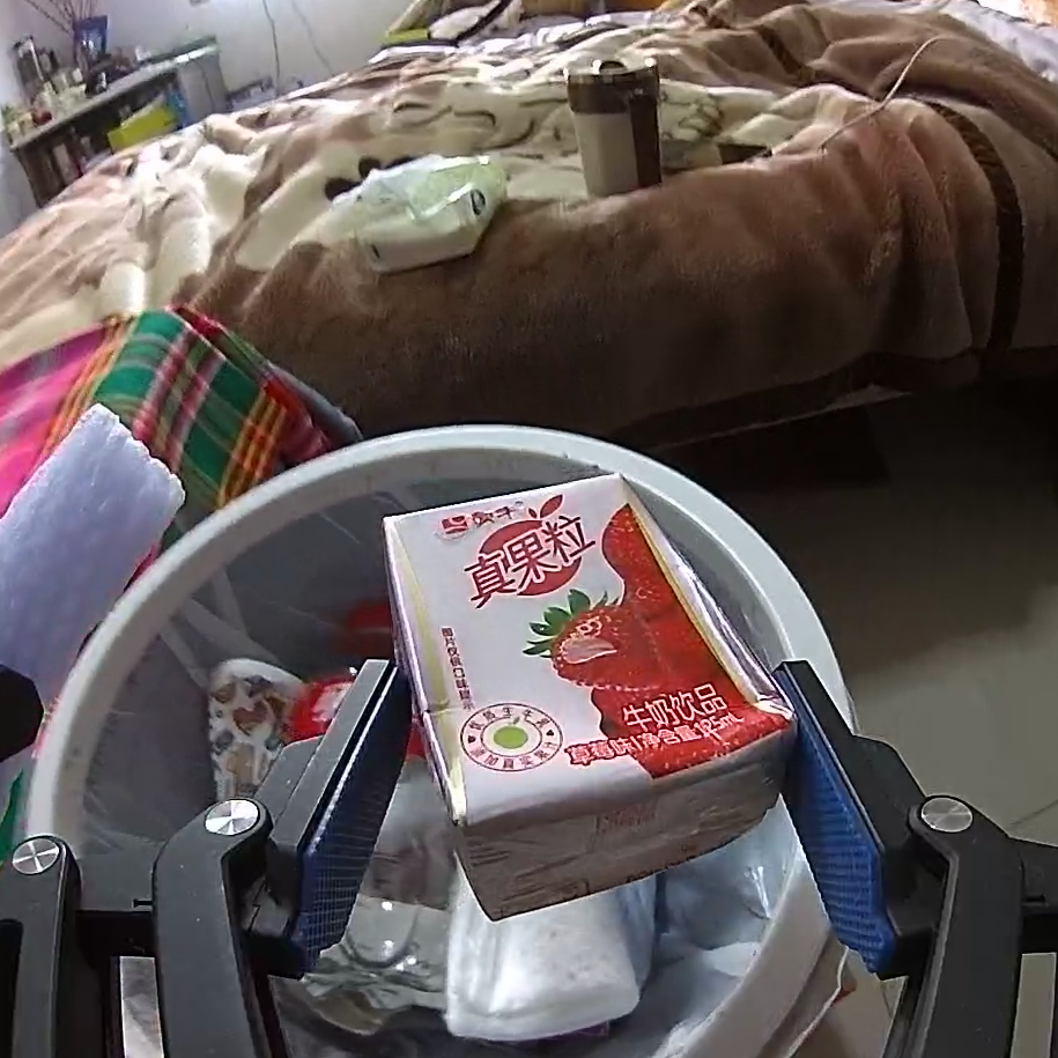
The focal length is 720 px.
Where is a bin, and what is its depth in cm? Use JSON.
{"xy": [757, 567], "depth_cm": 18.7}
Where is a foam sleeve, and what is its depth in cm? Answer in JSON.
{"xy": [39, 567], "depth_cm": 11.2}
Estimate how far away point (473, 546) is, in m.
0.126
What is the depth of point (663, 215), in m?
0.527
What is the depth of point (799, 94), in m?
0.684
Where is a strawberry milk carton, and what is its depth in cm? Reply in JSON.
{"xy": [583, 659], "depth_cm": 10.7}
